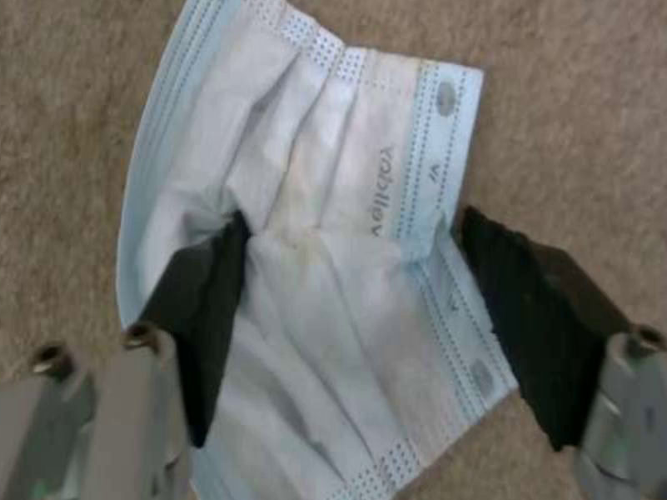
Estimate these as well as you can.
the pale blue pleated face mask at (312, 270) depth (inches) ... 4.9
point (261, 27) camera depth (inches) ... 5.3
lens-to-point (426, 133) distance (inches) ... 5.0
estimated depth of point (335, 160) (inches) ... 5.1
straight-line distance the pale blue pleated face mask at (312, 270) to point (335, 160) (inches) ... 1.1
